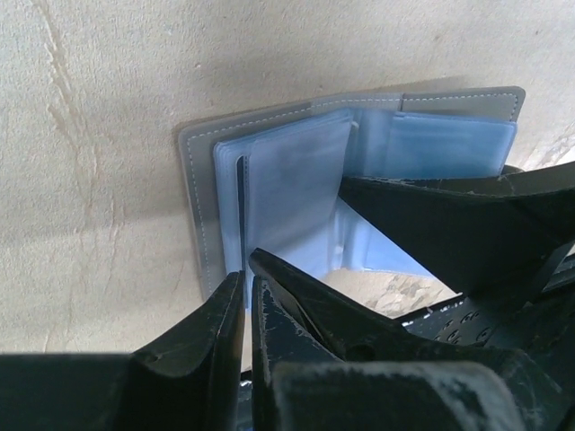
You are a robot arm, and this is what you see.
what's the real distance the spot at pixel (95, 318) to the spot at pixel (352, 308)
I need it in cm. Roughly is fine.
Approximately 13 cm.
Would the spot at pixel (95, 318) be farther from the viewpoint than the spot at pixel (31, 39)?
Yes.
Depth estimate for the spot at pixel (433, 225), please. I need it in cm. Roughly is fine.
Approximately 16 cm.
